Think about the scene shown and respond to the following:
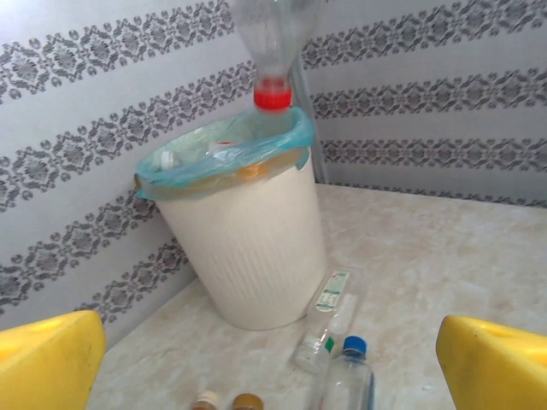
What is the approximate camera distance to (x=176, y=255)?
0.713 m

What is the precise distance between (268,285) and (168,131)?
1.218 feet

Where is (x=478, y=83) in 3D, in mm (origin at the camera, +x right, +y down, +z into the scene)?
(409, -242, 646)

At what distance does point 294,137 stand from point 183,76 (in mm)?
362

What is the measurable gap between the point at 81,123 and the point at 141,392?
17.35 inches

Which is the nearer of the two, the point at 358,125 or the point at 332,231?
the point at 332,231

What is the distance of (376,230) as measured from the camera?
2.315ft

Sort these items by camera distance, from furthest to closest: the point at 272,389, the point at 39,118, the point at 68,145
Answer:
the point at 68,145 > the point at 39,118 > the point at 272,389

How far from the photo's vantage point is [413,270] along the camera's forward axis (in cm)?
57.7

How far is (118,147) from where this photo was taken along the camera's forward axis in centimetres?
59.8

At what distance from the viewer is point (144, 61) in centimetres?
61.5

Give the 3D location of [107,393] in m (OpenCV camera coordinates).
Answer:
(-0.256, 0.296, 0.531)

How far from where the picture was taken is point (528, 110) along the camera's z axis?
618mm

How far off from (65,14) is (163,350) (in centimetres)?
56.7

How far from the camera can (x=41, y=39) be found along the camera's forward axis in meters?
0.497

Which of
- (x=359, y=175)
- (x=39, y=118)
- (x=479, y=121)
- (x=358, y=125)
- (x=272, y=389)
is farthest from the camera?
(x=359, y=175)

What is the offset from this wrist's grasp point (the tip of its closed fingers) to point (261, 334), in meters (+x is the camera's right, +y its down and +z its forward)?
(-0.010, 0.173, 0.457)

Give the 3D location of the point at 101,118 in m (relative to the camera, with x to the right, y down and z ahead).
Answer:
(-0.285, -0.153, 0.572)

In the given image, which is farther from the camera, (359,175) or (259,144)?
(359,175)

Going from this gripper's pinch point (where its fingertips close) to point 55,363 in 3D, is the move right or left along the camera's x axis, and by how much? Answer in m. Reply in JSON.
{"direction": "left", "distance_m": 0.048}

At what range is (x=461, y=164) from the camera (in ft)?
2.456

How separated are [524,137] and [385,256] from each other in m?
0.360

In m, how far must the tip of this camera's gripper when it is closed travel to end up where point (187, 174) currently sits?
0.334

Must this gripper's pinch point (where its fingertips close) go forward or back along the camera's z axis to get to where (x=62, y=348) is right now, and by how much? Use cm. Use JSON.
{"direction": "back", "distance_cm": 1.7}

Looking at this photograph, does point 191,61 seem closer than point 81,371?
No

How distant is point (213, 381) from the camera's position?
1.631 feet

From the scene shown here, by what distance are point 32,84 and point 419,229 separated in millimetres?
713
